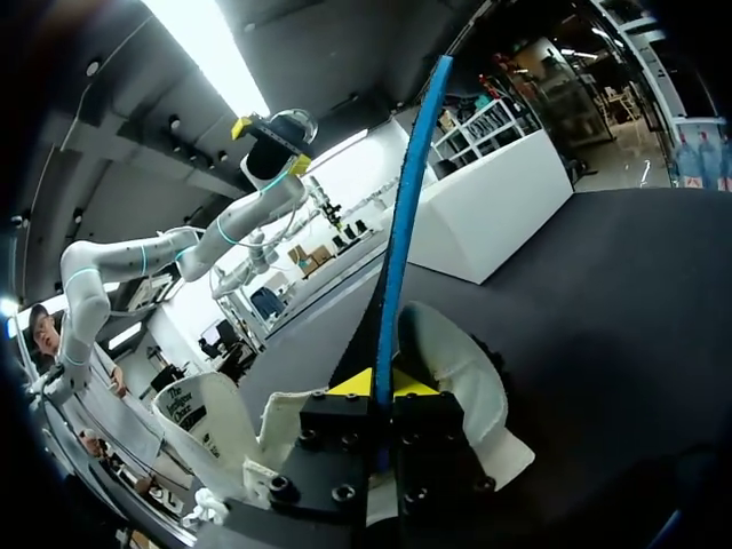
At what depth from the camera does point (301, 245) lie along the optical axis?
4271 mm

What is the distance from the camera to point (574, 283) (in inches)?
7.68

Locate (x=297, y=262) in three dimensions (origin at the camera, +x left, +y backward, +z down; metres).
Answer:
(1.590, -4.270, -0.354)

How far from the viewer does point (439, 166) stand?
156.83 inches

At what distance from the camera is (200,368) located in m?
4.107

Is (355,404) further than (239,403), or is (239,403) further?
(239,403)

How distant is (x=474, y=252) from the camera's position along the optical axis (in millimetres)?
312

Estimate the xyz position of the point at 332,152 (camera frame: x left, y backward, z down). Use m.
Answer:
(1.022, -4.239, -2.574)

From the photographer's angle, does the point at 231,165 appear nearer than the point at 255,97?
No

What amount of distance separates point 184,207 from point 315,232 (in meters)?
2.810

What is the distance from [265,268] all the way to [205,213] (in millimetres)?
3954

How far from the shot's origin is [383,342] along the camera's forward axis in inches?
3.51

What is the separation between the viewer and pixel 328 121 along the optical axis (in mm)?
4055

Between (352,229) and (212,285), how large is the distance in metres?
2.724

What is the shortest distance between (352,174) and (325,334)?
4.426m

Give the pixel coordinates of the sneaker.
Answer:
(458,371)

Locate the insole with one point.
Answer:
[406,195]

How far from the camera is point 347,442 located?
6.3cm

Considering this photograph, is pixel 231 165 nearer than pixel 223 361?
No
